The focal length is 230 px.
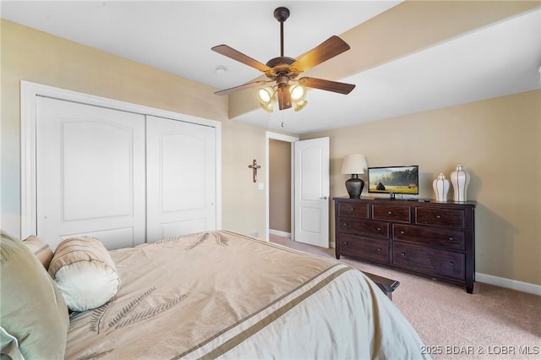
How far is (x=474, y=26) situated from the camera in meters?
1.51

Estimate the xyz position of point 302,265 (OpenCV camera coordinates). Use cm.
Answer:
(18, 50, 134)

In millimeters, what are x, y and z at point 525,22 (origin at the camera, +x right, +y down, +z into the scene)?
(1574, -974, 1426)

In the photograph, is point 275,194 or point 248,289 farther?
point 275,194

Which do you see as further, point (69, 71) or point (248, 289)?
point (69, 71)

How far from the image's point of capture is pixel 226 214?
3541 mm

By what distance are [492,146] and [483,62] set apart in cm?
134

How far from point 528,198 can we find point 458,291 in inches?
50.5

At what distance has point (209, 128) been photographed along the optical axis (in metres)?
3.34

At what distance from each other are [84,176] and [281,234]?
3788 millimetres

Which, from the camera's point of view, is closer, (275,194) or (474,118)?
(474,118)

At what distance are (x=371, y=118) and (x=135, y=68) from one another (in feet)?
10.6

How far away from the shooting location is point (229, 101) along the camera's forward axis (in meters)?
3.52

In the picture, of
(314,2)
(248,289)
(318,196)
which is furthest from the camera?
(318,196)

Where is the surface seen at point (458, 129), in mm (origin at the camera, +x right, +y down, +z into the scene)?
(2408, -644, 2955)

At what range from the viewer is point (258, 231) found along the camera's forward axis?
3.97 metres

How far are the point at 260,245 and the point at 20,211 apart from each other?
2.12m

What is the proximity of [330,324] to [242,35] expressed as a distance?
2.30 m

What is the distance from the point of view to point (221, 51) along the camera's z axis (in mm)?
1497

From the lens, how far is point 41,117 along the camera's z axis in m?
2.13

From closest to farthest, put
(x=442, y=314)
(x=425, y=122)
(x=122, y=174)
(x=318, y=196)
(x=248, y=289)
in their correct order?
(x=248, y=289)
(x=442, y=314)
(x=122, y=174)
(x=425, y=122)
(x=318, y=196)

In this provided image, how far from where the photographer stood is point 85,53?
233 centimetres

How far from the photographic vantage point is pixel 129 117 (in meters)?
2.63
